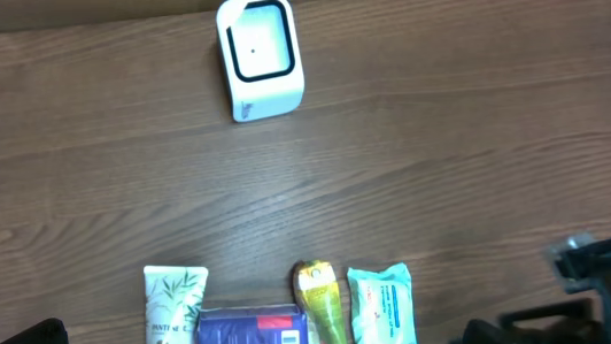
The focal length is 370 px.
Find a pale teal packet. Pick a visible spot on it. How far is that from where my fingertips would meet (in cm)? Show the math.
Where the fingertips would meet: at (253, 339), depth ≈ 9.5 cm
Pale teal packet: at (383, 310), depth ≈ 43.5 cm
Forward = object depth - fingertip depth = 43.5 - 9.5 = 34.0 cm
Right of the fingertips ≈ 14.8 cm
Down from the fingertips ≈ 8.7 cm
Distance = √(forward² + right² + down²) = √(34.0² + 14.8² + 8.7²) = 38.1 cm
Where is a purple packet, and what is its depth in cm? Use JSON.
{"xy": [252, 338], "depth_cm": 39.2}
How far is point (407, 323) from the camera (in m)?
0.434
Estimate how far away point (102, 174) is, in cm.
46.0
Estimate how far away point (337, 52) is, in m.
0.521
